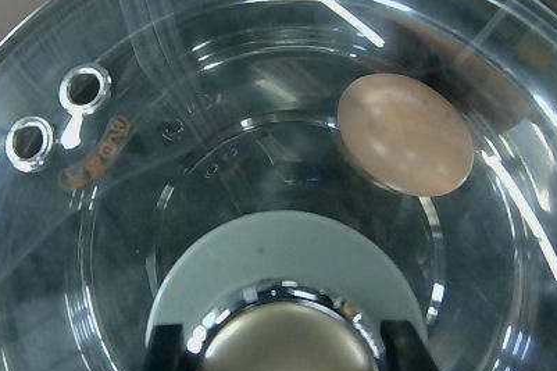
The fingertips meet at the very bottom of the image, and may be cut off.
With respect to the fingers, the egg at (406, 136) is located on the right.
Measured along the approach axis, the fingertips are short of the egg at (406, 136) by 3.5 inches.
